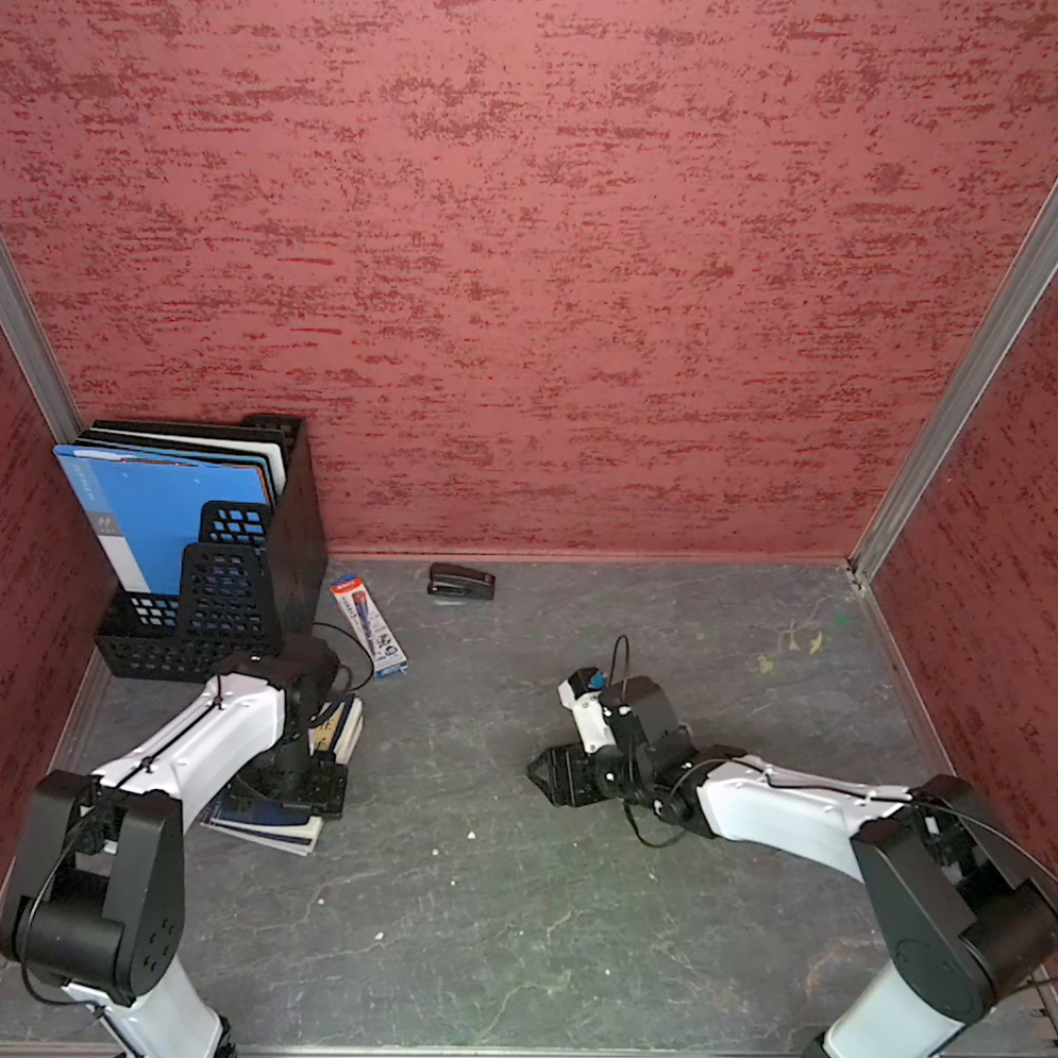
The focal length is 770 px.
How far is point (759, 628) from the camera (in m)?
1.153
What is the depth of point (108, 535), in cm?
98.2
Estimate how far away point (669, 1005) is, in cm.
82.0
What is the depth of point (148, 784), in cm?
50.3
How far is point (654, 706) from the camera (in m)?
0.743
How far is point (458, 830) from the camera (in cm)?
94.4
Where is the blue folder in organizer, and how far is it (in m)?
(146, 510), 0.940 m
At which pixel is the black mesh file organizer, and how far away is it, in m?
(257, 570), 0.875 m
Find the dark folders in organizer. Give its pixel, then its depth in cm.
(163, 438), 93.4 cm
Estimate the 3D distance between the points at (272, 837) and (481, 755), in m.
0.283
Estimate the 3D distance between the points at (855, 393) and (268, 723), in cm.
88.5
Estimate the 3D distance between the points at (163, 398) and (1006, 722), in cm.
116.6
